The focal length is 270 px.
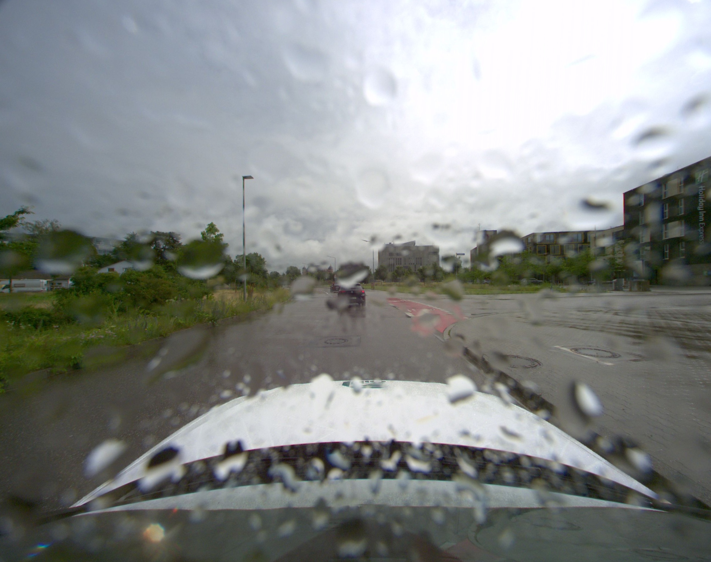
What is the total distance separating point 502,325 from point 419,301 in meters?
11.9

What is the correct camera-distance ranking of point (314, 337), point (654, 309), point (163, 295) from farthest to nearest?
1. point (654, 309)
2. point (163, 295)
3. point (314, 337)

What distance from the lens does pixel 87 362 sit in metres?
5.35

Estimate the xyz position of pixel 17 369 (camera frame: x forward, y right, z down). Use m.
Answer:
(4.49, -5.78, 1.50)

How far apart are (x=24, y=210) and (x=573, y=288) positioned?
40684 mm

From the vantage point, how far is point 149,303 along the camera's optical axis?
36.3ft

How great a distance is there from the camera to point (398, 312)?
12970 millimetres

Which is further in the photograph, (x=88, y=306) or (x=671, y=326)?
(x=88, y=306)

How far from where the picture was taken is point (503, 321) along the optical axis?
9.35 m

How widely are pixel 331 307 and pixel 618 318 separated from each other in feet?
41.6

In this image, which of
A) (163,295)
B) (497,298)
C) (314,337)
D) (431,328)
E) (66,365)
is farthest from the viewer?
(497,298)

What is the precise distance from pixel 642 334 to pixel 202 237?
20.4m

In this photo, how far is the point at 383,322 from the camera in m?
9.71

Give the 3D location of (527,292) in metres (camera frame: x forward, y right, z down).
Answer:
(26.60, 16.71, 1.28)

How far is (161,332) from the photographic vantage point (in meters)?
7.64

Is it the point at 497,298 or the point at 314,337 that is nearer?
the point at 314,337

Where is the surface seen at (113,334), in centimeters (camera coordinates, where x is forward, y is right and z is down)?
(642, -597, 132)

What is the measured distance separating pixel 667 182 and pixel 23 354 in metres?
8.85

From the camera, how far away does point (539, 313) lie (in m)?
11.4

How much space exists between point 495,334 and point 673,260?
52.5 m

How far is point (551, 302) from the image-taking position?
17.1m

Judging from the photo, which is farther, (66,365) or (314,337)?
(314,337)

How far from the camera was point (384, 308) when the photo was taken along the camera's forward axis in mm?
15949
